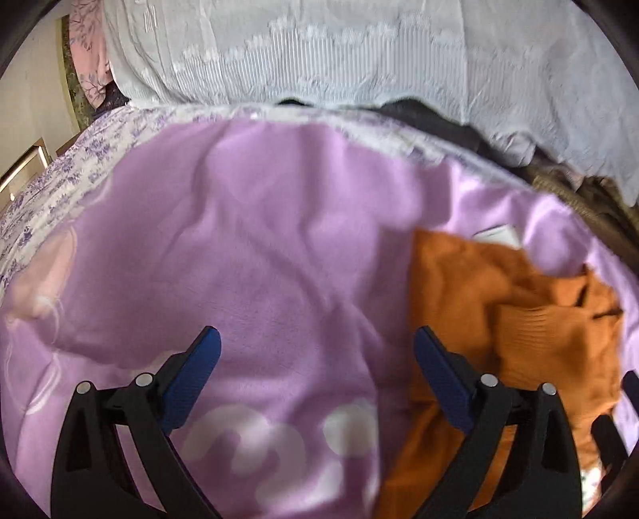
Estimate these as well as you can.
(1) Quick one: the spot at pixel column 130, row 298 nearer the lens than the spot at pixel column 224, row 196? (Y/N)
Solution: Y
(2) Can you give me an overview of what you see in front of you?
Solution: I see a pile of fabrics, with a large purple cloth with pale printed shapes across the middle and an orange knitted-looking garment on its right side. Behind them are a white cloth with small purple flowers and a pale textured cloth. My two black grippers with blue pads reach in from the bottom.
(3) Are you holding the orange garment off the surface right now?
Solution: No, it's lying on the fabric.
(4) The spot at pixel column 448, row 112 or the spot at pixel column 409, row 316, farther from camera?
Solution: The spot at pixel column 448, row 112
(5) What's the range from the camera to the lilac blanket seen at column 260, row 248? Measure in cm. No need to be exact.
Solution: 17 centimetres
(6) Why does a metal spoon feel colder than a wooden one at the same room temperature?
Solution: Metal conducts heat away from your skin faster than wood does.
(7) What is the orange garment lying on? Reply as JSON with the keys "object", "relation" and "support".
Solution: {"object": "orange garment", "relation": "on", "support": "purple fabric"}
